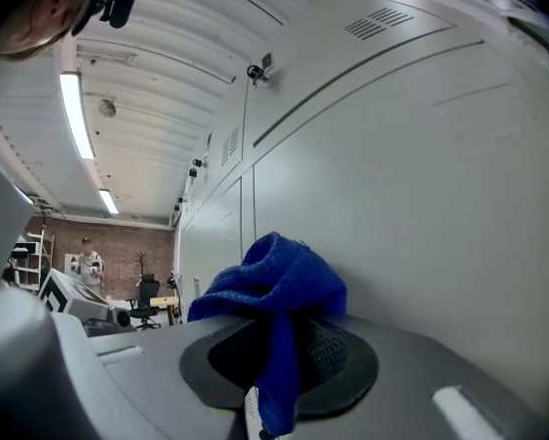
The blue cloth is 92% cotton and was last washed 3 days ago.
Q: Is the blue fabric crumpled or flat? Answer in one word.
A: Crumpled
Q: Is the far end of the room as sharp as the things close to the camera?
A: No, the far end of the room looks softer and less detailed.
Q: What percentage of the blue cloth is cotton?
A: 92%
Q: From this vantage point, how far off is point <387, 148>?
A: Around 7.3 cm.
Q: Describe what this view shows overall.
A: A blue cloth is bunched up at the gripper in the foreground, close to a large pale panelled wall. Beyond it, a room stretches back to a brick wall with an office chair and shelving. Long bright lights run along the white ceiling.
